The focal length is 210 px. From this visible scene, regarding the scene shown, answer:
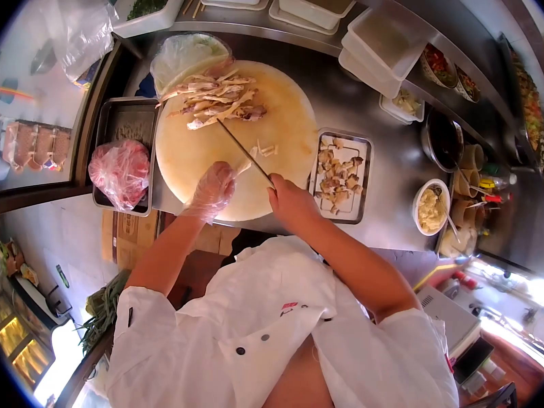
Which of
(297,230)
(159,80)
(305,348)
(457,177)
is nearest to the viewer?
(305,348)

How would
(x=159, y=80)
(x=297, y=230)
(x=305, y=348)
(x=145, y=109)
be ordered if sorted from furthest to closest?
(x=145, y=109)
(x=159, y=80)
(x=297, y=230)
(x=305, y=348)

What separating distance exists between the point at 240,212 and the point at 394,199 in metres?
0.590

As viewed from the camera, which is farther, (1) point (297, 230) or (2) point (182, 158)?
(2) point (182, 158)

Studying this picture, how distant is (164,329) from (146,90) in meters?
0.677

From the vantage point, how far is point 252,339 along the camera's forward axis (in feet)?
0.698

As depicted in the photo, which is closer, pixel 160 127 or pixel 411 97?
pixel 160 127

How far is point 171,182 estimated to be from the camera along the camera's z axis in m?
0.559

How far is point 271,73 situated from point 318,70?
235 mm

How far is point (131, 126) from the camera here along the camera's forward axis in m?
0.563

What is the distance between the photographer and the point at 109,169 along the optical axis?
48.5 cm

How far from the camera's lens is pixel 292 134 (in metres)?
0.549

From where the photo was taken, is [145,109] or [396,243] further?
[396,243]

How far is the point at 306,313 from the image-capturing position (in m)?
0.223

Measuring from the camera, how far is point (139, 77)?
0.545 meters

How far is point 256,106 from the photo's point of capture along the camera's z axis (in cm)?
52.4

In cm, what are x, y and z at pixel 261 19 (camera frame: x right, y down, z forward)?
(-3.2, -44.0, 35.2)

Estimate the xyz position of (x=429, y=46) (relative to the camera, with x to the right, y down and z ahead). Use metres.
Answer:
(0.442, -0.442, 0.328)

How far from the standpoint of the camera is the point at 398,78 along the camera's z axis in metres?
0.327

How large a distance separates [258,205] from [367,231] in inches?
15.90

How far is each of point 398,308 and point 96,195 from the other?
0.953 metres

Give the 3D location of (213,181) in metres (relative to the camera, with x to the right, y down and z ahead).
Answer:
(-0.137, -0.051, 0.473)

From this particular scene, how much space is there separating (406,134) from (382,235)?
1.417 ft
